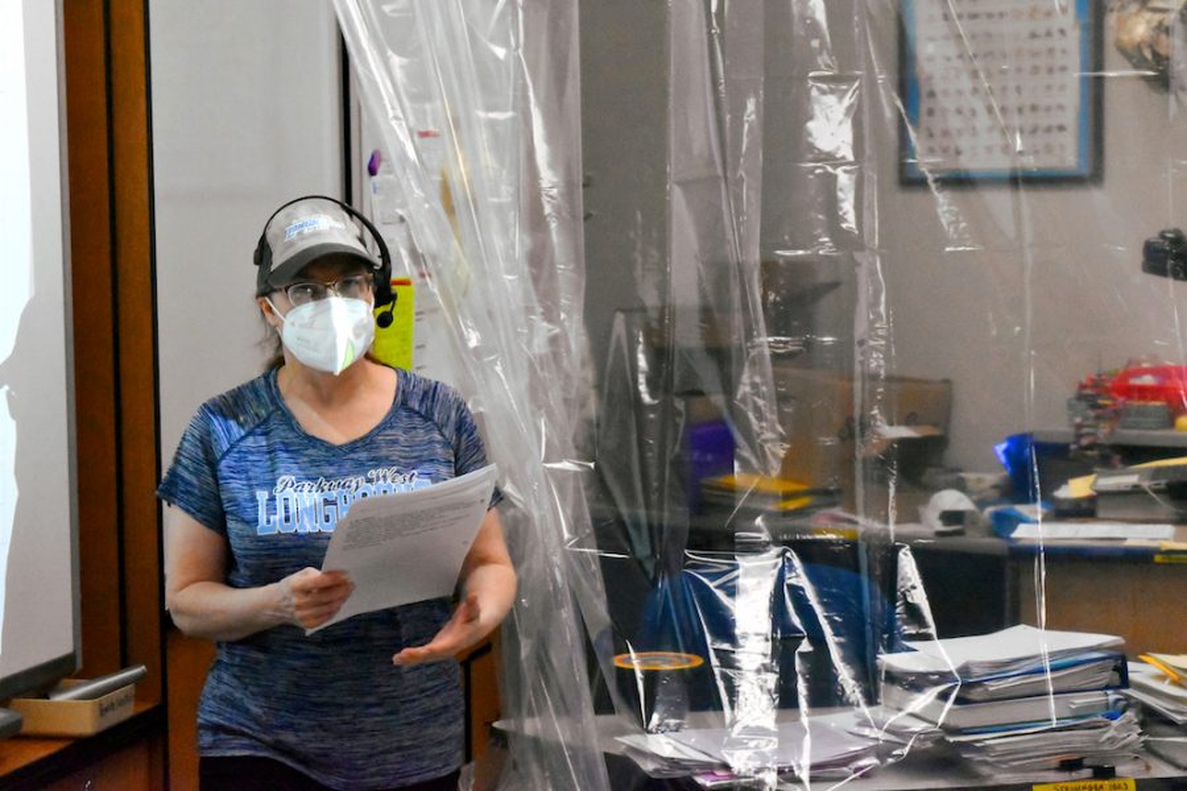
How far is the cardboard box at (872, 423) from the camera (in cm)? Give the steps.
Endpoints: (778, 415), (949, 431)
True span ≈ 25.1 cm
Apparent span = sqrt((949 - 778)^2 + (431 - 415)^2) = 172 px
Focal length ≈ 3340 px
Depth = focal length * true span / apparent span = 3340 * 25.1 / 172 = 487.4 cm
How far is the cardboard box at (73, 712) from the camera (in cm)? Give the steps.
Endpoints: (8, 706), (137, 690)
True span ≈ 18.2 cm
Apparent span = sqrt((137 - 8)^2 + (706 - 690)^2) = 130 px
Depth = focal length * true span / apparent span = 3340 * 18.2 / 130 = 467.6 cm
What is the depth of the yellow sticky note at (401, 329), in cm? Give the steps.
Endpoints: (395, 277), (392, 366)
True span ≈ 13.9 cm
Apparent span = sqrt((395 - 392)^2 + (366 - 277)^2) = 89 px
Depth = focal length * true span / apparent span = 3340 * 13.9 / 89 = 521.6 cm
